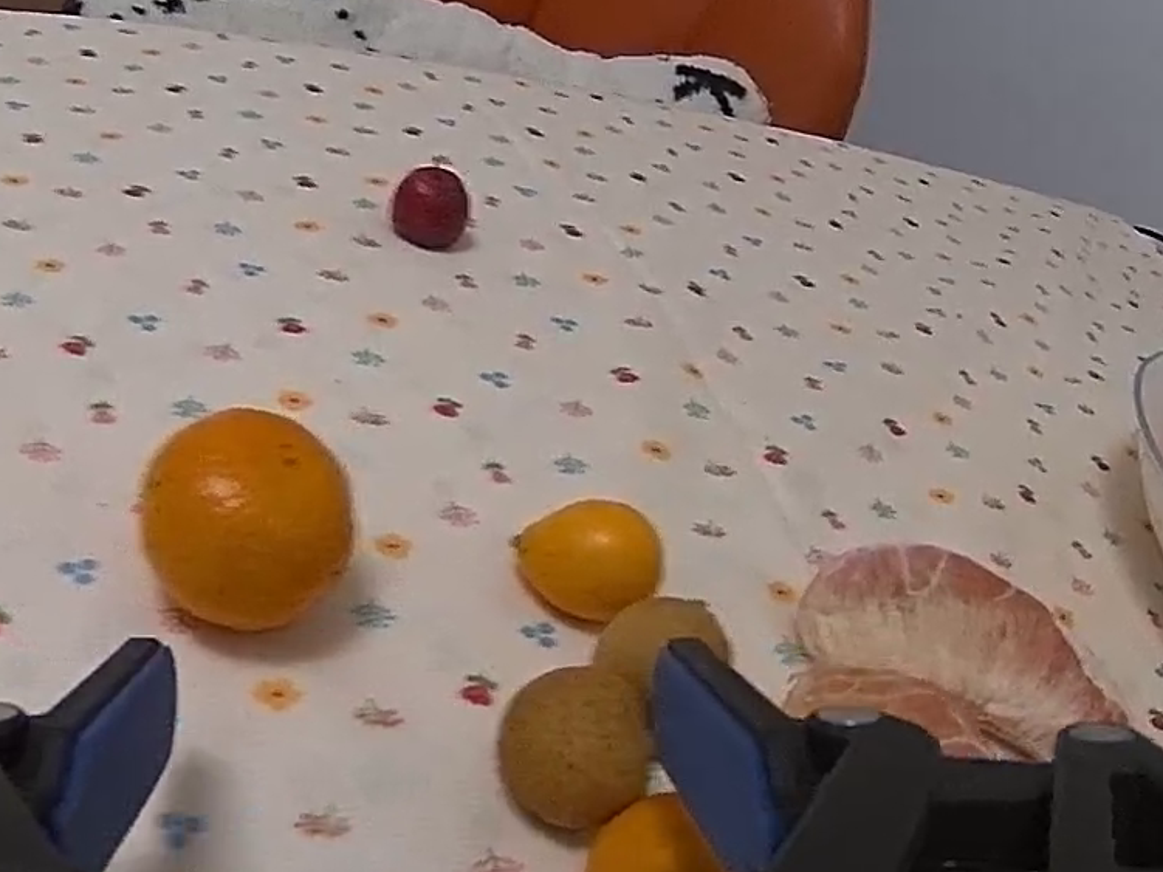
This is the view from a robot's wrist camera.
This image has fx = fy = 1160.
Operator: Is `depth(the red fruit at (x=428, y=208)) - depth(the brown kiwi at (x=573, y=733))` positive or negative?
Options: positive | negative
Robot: positive
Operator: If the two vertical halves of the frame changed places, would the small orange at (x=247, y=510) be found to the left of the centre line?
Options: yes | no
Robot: no
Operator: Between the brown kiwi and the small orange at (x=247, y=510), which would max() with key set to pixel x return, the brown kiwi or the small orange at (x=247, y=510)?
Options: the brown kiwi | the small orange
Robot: the brown kiwi
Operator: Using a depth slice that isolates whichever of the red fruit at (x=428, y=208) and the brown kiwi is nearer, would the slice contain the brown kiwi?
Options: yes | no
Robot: yes
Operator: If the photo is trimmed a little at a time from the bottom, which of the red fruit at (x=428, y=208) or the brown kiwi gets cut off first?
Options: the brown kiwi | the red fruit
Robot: the brown kiwi
